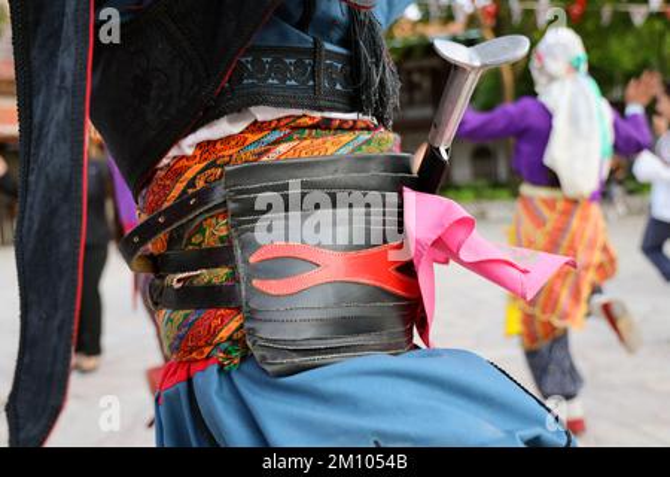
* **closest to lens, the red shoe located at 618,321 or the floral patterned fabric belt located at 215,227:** floral patterned fabric belt
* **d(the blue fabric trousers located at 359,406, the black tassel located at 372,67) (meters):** 0.48
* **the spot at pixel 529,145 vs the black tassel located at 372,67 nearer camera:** black tassel located at 372,67
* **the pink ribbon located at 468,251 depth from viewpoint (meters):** 1.68
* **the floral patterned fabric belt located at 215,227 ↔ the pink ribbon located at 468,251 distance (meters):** 0.33
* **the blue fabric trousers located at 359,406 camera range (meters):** 1.56
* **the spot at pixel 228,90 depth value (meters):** 1.68
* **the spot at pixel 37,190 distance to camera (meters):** 1.49
